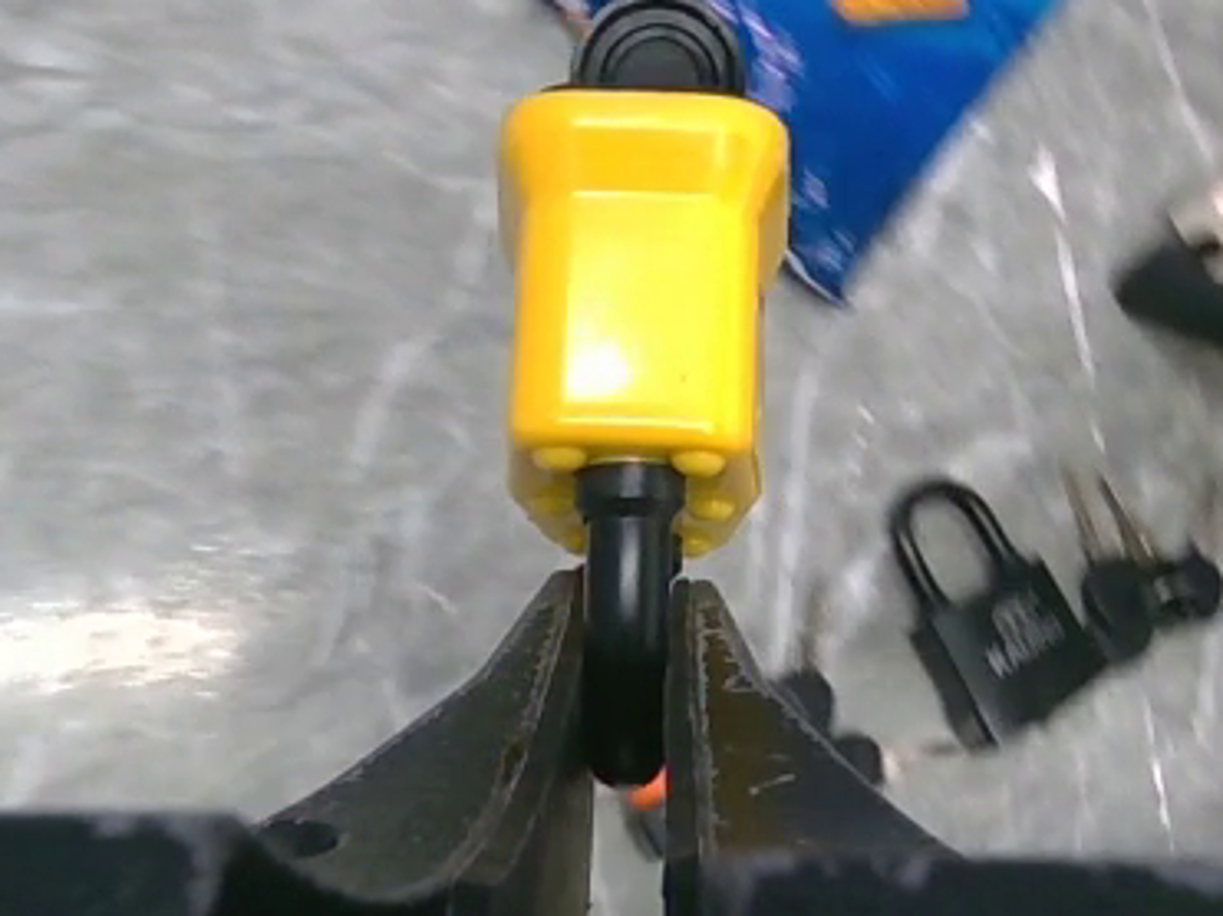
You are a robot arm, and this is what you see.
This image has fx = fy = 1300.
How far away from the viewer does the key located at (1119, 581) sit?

0.467 meters

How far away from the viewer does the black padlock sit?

0.423 meters

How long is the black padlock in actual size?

0.086 meters

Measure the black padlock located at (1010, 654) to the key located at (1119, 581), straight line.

0.069 meters

